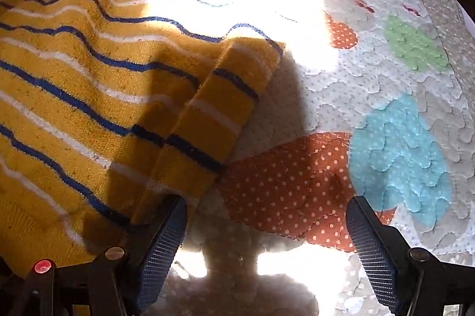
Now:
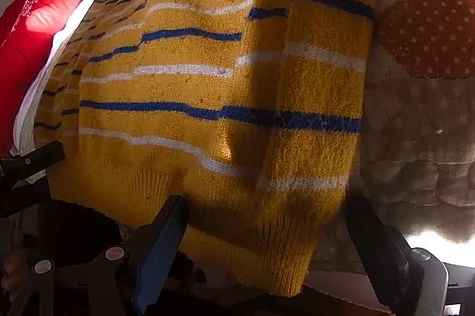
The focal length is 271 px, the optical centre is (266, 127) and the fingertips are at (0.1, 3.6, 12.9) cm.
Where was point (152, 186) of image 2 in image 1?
[16, 219]
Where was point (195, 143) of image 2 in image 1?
[59, 200]
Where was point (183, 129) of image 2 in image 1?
[52, 184]
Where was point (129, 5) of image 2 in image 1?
[41, 12]
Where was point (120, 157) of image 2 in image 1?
out of view
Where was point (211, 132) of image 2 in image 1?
[75, 202]
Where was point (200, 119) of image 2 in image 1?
[68, 185]
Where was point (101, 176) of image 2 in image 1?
out of view
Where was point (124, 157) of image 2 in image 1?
out of view
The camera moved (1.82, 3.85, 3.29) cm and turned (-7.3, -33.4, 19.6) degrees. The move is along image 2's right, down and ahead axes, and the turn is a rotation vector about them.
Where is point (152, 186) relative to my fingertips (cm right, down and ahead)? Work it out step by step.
Same point in image 1: (16, 219)
Lens distortion: too large to triangulate
Estimated depth ≈ 13.0 cm
Right of the camera ≈ -5.9 cm
Down from the camera ≈ 3.1 cm
From the fingertips = (right, down, depth) - fingertips = (-5.9, 3.1, 13.0) - (0.1, 3.6, 12.9) = (-6.0, -0.5, 0.1) cm
Between the fingers? no
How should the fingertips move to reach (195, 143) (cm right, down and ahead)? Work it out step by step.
Same point in image 1: (59, 200)
Lens distortion: too large to triangulate
Estimated depth ≈ 12.2 cm
Right of the camera = (x - centre x) * depth / focal length = (195 - 266) * 12.2 / 271 = -3.2 cm
Down from the camera = (y - centre y) * depth / focal length = (143 - 127) * 12.2 / 271 = 0.7 cm
From the fingertips = (right, down, depth) - fingertips = (-3.2, 0.7, 12.2) - (0.1, 3.6, 12.9) = (-3.3, -2.9, -0.7) cm
Between the fingers? no
